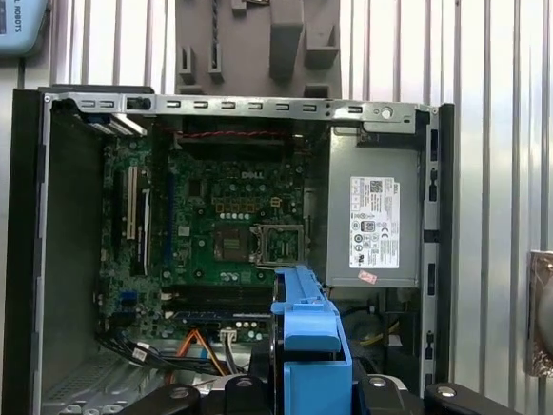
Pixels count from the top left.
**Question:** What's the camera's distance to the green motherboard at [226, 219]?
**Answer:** 0.457m

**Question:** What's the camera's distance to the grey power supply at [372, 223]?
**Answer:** 0.320m

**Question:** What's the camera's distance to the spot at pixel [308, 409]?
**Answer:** 0.116m

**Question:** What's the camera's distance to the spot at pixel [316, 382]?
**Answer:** 0.117m

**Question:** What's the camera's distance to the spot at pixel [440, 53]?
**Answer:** 0.492m

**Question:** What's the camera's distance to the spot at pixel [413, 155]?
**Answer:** 0.323m

